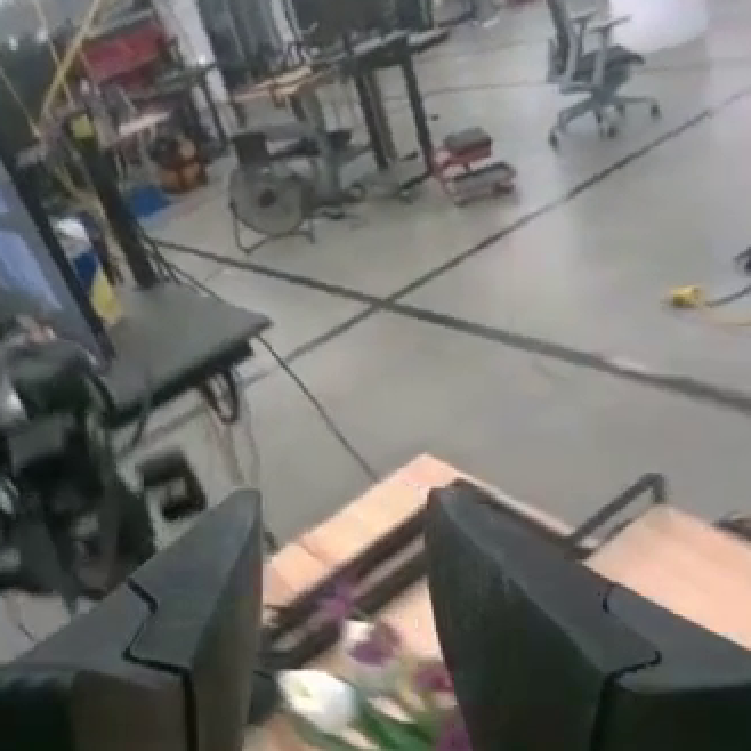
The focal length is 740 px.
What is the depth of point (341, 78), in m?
4.689
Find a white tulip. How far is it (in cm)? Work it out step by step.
Position in the image: (320, 697)
Edges: (279, 679), (353, 716)
Size in pixels = sqrt((353 - 279)**2 + (716 - 679)**2) = 83 px
Real size ~ 4.8 cm
Distance from the camera = focal length * real size / size in pixels = 740 * 4.8 / 83 = 42.8 cm
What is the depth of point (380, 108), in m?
4.962
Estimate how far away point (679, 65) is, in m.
5.073
